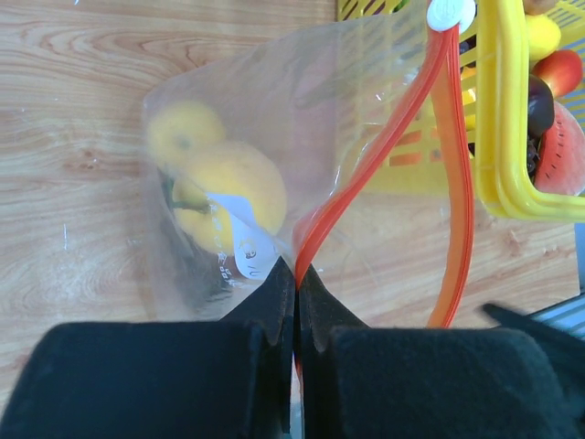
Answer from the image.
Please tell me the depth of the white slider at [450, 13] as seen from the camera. 133 mm
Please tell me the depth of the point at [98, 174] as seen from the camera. 307 mm
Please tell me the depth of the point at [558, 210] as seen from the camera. 181 mm
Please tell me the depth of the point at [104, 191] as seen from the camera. 310 mm
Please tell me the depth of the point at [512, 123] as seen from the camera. 170 mm
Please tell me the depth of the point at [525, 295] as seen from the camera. 543 mm
